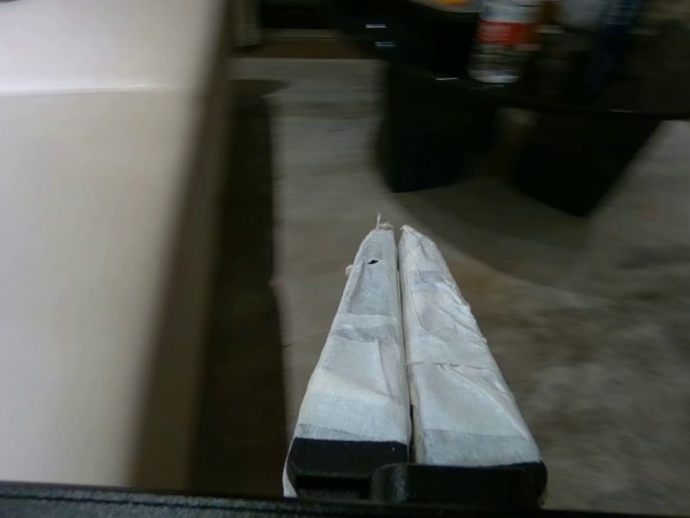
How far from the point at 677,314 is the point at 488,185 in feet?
1.86

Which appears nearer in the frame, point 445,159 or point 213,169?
point 213,169

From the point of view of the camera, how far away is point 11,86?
701mm

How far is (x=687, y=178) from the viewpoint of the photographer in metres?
1.44

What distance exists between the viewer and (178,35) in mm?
870

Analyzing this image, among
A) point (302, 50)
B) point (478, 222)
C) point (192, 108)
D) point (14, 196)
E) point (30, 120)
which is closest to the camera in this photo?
point (14, 196)

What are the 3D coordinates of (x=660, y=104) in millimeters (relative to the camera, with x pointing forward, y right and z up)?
(775, 531, 260)

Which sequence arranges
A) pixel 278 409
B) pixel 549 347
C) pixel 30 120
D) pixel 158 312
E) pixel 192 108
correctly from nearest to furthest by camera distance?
pixel 158 312 → pixel 30 120 → pixel 192 108 → pixel 278 409 → pixel 549 347

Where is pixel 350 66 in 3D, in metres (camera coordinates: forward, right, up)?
(1.892, 0.020, 0.777)

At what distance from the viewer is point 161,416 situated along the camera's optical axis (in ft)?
1.33

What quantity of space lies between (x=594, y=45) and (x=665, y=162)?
76.4 centimetres

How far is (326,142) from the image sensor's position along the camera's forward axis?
4.794 feet

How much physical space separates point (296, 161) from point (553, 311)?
0.81 metres

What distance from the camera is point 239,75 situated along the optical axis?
1768 mm

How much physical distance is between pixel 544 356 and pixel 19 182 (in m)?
0.90

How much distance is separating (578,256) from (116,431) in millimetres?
1108

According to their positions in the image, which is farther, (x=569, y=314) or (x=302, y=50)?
(x=302, y=50)

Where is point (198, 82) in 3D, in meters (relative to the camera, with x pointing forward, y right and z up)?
(0.776, -0.243, 0.292)

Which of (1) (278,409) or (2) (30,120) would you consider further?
(1) (278,409)

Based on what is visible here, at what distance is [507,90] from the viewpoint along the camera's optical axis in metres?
0.77

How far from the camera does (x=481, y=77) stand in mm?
787

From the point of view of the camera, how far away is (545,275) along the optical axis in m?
1.08

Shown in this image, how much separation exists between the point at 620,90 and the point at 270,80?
1.28 meters
